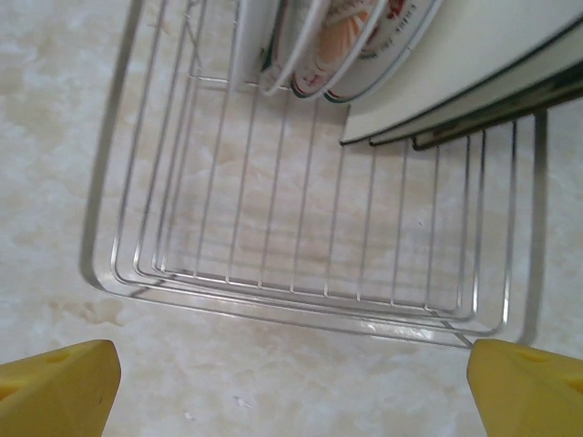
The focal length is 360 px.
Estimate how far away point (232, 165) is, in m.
0.367
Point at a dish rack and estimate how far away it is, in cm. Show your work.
Position in the image: (230, 207)
Edge pixels: (101, 135), (545, 209)
Apparent size = √((545 − 101)² + (209 − 135)²) = 450 px
Real size ≈ 45.9 cm
Distance from the camera = focal length × real size ÷ apparent size = 360 × 45.9 ÷ 450 = 36.7 cm
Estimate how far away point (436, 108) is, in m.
0.237
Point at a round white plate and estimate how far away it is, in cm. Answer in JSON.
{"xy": [302, 27], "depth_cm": 23.6}
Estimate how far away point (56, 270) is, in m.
0.357
